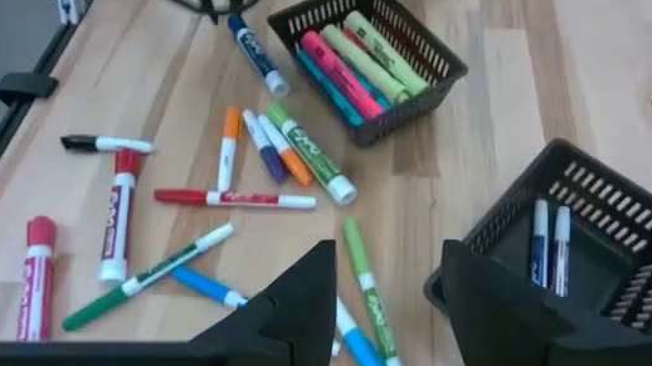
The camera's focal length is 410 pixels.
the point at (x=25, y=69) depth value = 464 millimeters
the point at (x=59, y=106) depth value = 418 millimeters
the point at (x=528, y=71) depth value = 384 millimeters
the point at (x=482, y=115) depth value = 364 millimeters
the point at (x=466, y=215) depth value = 319 millimeters
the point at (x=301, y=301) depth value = 71 millimeters
